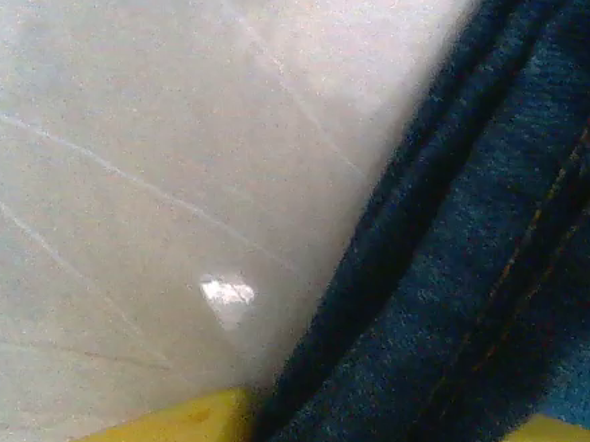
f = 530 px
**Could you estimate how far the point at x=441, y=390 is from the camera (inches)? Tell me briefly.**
The point at x=441, y=390 lies at roughly 3.0 in from the camera.

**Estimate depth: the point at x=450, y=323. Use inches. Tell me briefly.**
The point at x=450, y=323 lies at roughly 3.0 in from the camera.

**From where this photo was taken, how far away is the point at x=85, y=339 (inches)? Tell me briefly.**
From the lens, the point at x=85, y=339 is about 3.2 in away.

